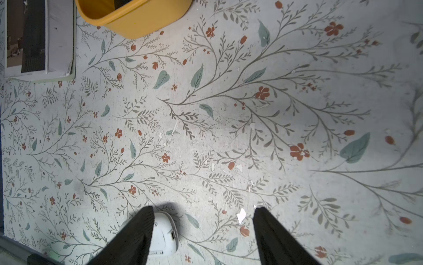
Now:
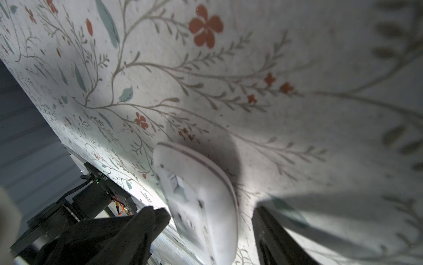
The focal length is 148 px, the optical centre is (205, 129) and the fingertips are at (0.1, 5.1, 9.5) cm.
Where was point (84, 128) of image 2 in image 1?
[71, 204]
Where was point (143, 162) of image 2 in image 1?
[122, 221]
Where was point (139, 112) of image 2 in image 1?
[133, 185]
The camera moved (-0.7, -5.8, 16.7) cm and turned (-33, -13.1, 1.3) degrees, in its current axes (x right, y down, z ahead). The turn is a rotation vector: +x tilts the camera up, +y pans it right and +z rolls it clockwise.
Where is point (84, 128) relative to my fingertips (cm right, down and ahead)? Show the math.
In image 1: (71, 204)
Lens distortion: small
Corrected for the turn = (71, 204) rotated by (33, 13.1, -1.3) degrees = (132, 111)
Disparity in x = 132 - 84 = 48 px
Pixels from centre = 132 - 205 = -73 px
Depth = (focal length * move right - pixels from centre * move ahead) / disparity = (148 * (-0.7) - (-73) * 16.7) / 48 = (-103.6 - (-1219.1)) / 48 = 1115.5 / 48 = 23.2 cm
Right of the camera ~ -18.8 cm
Down from the camera ~ -0.1 cm
Offset = (right, down, depth) - fingertips = (-18.8, -0.1, 23.2) - (0.1, 5.1, 9.5) = (-18.9, -5.2, 13.7) cm
Between the fingers? no
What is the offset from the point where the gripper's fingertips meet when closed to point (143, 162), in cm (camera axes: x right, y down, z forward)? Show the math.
In image 1: (122, 221)
Lens distortion: small, but non-square pixels can throw off triangulation
Depth by eye ~ 16.9 cm
Right of the camera ~ -7.0 cm
Down from the camera ~ 3.5 cm
Offset = (right, down, depth) - fingertips = (-7.0, 3.5, 16.9) - (0.1, 5.1, 9.5) = (-7.1, -1.6, 7.4) cm
Between the fingers? no
